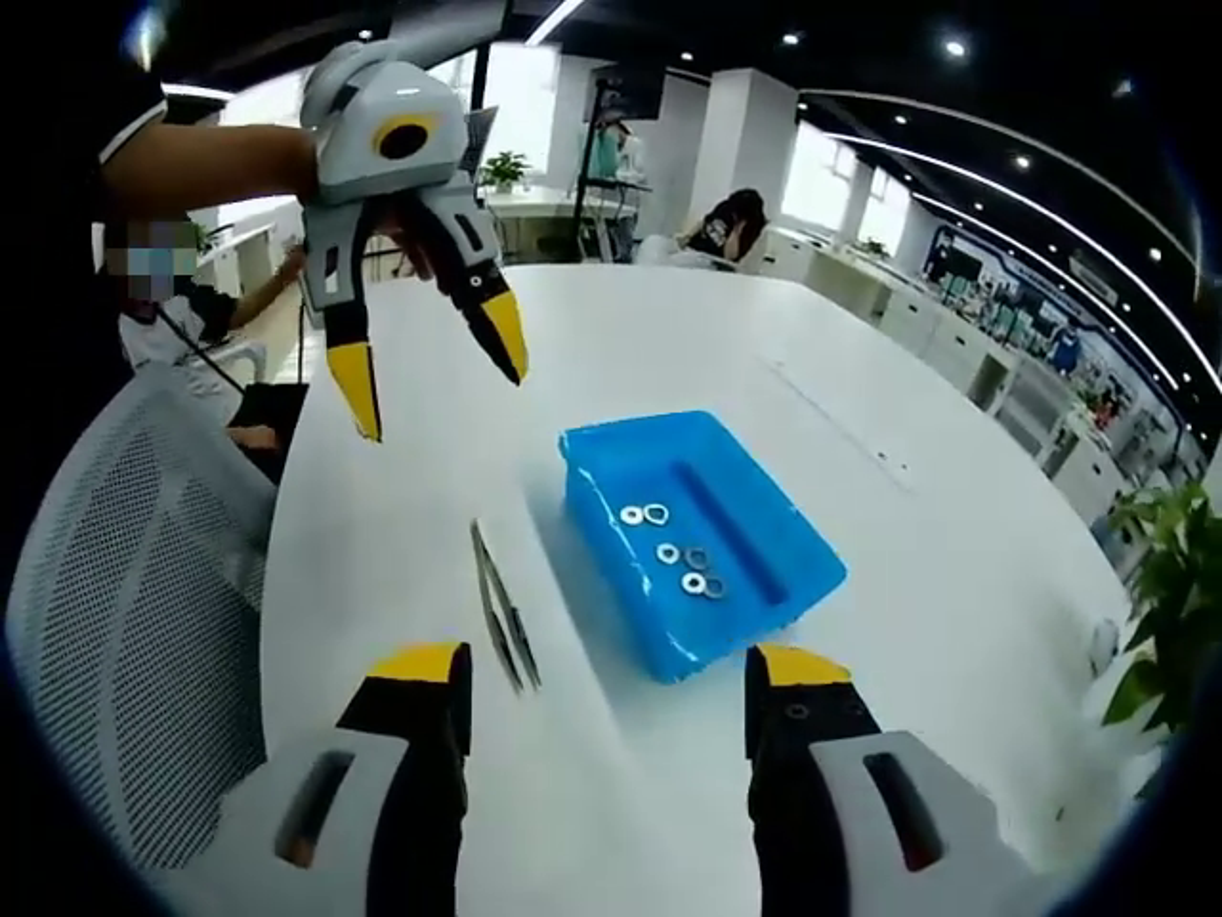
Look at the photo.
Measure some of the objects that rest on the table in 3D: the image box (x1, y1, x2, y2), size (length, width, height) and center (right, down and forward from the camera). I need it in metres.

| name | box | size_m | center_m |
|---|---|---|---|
| blue plastic tray | [559, 411, 846, 682] | [0.169, 0.125, 0.053] | [0.049, 0.045, 0.247] |

